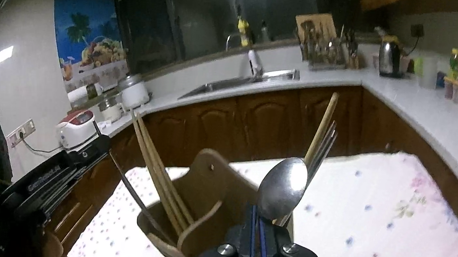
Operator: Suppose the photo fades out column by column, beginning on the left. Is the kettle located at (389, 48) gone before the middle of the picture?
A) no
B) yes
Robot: A
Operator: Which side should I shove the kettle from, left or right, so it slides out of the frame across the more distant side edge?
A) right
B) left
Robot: A
